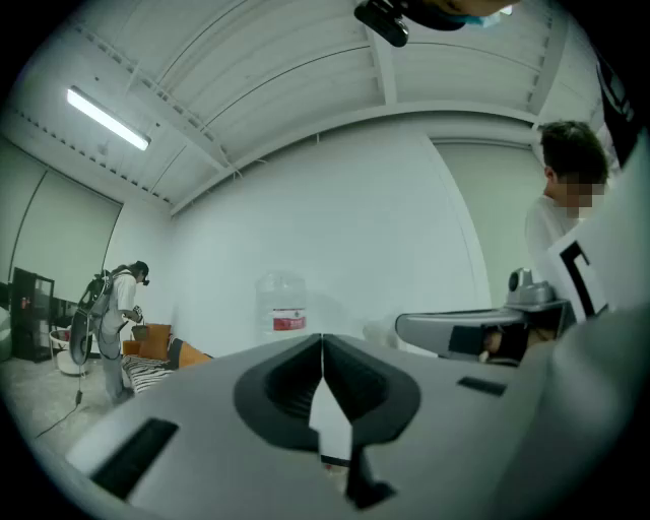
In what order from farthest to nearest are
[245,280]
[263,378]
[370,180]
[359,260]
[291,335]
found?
[245,280], [370,180], [359,260], [291,335], [263,378]

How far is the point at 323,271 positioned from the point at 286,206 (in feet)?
2.159

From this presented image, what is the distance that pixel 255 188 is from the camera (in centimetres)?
146.5

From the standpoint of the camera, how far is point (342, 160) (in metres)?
1.162

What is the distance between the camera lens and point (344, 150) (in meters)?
1.192

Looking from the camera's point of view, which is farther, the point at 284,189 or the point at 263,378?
the point at 284,189

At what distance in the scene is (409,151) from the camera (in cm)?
98.1

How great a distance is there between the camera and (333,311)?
86.1 cm

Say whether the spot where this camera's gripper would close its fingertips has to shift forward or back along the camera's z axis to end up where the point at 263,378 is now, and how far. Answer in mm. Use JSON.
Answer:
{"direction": "back", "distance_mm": 53}

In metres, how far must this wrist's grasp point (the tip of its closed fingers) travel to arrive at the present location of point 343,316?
0.779

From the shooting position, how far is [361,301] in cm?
82.6

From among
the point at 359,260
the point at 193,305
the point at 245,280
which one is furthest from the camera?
the point at 193,305

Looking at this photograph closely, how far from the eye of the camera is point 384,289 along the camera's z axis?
801 mm

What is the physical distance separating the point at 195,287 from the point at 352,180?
6.373 ft

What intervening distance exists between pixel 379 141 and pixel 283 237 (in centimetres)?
117.1

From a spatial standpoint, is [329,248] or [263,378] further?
[329,248]

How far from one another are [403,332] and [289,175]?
5.038ft

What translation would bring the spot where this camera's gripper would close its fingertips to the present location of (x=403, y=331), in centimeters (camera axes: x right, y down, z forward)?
(6.2, 1.1, 1.0)

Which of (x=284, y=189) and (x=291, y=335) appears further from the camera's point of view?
(x=284, y=189)

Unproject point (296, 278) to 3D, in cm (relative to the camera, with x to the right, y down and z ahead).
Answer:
(-14.1, 9.7, 75.2)

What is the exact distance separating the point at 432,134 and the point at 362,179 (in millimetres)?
962

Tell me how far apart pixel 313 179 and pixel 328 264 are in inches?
30.15

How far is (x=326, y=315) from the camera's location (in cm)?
86.7

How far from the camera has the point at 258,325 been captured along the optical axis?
678 mm

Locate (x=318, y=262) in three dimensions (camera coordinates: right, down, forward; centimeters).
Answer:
(-3.9, 2.0, 98.3)

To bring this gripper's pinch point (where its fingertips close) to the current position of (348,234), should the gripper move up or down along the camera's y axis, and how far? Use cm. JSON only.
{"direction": "up", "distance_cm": 21.6}

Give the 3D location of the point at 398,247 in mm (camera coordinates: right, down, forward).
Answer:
(432, -71, 836)
